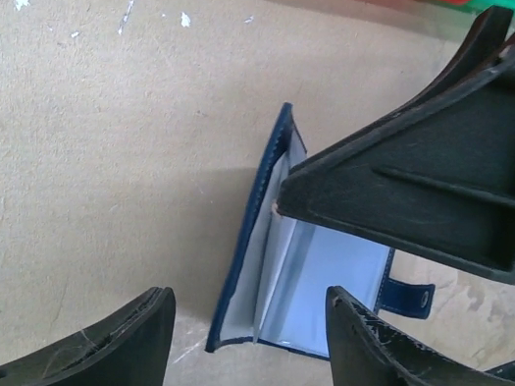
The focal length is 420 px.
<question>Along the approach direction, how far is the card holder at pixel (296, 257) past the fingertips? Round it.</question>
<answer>The approach depth from the fingertips to the card holder at pixel (296, 257) is about 2 inches.</answer>
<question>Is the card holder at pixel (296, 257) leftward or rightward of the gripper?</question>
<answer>To bring the tool in line with the card holder at pixel (296, 257), nudge it right.</answer>
